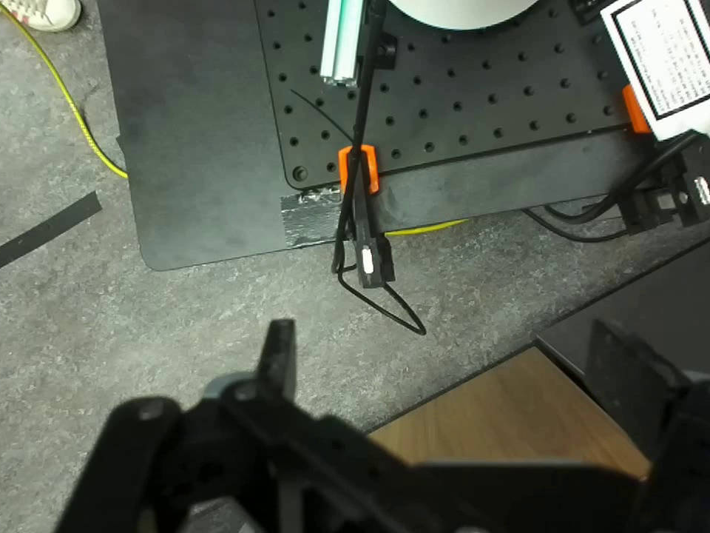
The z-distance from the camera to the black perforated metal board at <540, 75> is 41.0 cm.
